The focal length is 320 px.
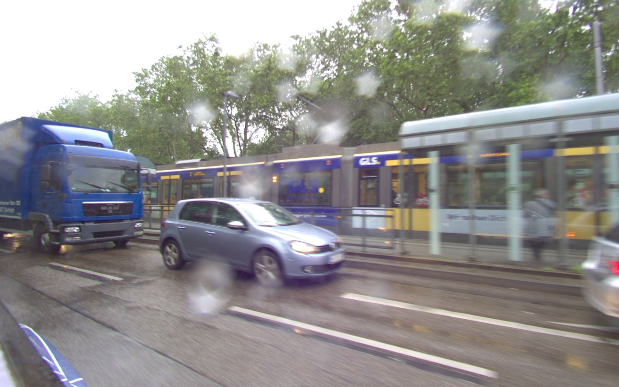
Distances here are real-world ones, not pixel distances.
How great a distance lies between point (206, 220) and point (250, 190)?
7.54m

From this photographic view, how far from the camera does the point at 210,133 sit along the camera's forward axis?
182ft

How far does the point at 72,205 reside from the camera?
8432 mm

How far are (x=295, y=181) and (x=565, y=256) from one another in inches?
313

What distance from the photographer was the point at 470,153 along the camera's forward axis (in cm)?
763

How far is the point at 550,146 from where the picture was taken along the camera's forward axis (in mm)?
6776

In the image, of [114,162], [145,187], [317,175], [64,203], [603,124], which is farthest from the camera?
[317,175]

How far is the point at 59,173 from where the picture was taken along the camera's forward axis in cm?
836

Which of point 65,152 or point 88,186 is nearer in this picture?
point 65,152

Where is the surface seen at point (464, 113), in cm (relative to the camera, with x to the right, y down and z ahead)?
(325, -156, 653)

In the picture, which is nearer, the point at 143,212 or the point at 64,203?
the point at 64,203

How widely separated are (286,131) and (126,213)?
2406cm

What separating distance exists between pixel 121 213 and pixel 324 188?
6346 millimetres

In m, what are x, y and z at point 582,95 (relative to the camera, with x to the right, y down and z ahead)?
(4.79, -1.62, 5.54)

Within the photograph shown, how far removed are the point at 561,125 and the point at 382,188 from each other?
508cm

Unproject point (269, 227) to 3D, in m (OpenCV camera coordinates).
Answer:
(-0.61, 0.59, 5.53)

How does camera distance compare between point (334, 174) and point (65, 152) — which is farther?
point (334, 174)

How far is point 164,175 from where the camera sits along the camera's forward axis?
16317 millimetres

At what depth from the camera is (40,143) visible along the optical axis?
31.2ft

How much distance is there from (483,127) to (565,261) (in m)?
2.68

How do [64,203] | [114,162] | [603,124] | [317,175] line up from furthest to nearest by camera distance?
1. [317,175]
2. [114,162]
3. [64,203]
4. [603,124]

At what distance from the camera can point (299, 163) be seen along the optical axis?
11840mm

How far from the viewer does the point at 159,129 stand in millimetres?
34665
